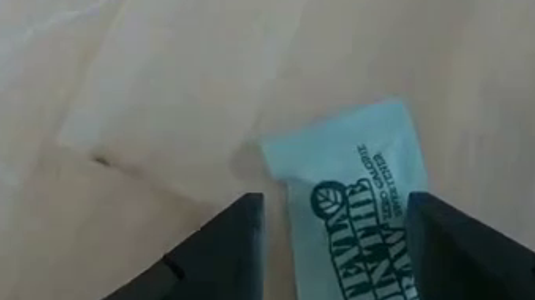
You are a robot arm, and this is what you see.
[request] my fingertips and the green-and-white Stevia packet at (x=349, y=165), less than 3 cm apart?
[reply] Yes
